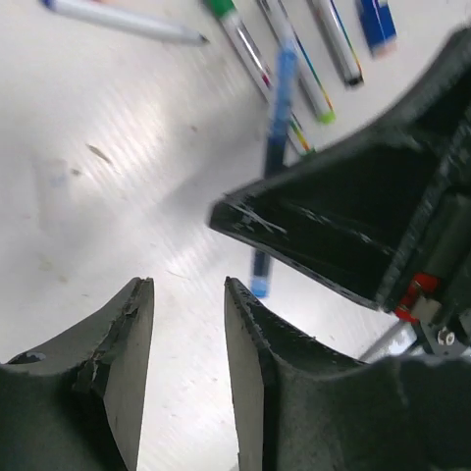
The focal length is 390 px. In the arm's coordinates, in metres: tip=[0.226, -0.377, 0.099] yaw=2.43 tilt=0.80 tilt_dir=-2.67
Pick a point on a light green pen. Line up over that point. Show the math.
Light green pen: pixel (244, 51)
Going straight down, the gripper lands at: (138, 250)
Error right in the picture ~ 0.061 m
Error up in the picture ~ 0.115 m
Picture right, in the arm's axes = (cos(yaw), sin(yaw)) = (cos(2.43), sin(2.43)) = (-0.757, 0.653)
Picture up, in the arm's axes = (-sin(yaw), cos(yaw)) = (-0.653, -0.757)
Move = error right * picture right + error up * picture up = 0.061 * (-0.757, 0.653) + 0.115 * (-0.653, -0.757) = (-0.121, -0.047) m
New position = tip + move = (0.226, -0.377) + (-0.121, -0.047) = (0.105, -0.424) m
Length of the move = sqrt((-0.121)**2 + (-0.047)**2) = 0.130 m
Lined up before moving (within 0.02 m)? 0.130 >= 0.02, so no
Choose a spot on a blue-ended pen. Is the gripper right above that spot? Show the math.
Blue-ended pen: pixel (273, 167)
Going straight down, the gripper lands at: (138, 250)
Error right in the picture ~ 0.043 m
Error up in the picture ~ 0.046 m
Picture right, in the arm's axes = (cos(yaw), sin(yaw)) = (cos(2.43), sin(2.43)) = (-0.757, 0.653)
Picture up, in the arm's axes = (-sin(yaw), cos(yaw)) = (-0.653, -0.757)
Move = error right * picture right + error up * picture up = 0.043 * (-0.757, 0.653) + 0.046 * (-0.653, -0.757) = (-0.063, -0.007) m
New position = tip + move = (0.226, -0.377) + (-0.063, -0.007) = (0.163, -0.384) m
Length of the move = sqrt((-0.063)**2 + (-0.007)**2) = 0.063 m
Lined up (within 0.02 m)? 0.063 >= 0.02, so no
